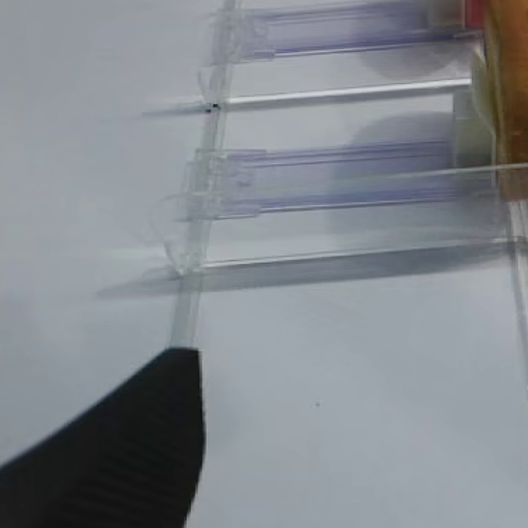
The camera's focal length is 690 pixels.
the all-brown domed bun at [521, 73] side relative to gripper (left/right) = right
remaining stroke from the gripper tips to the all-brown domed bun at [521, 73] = 0.159 metres
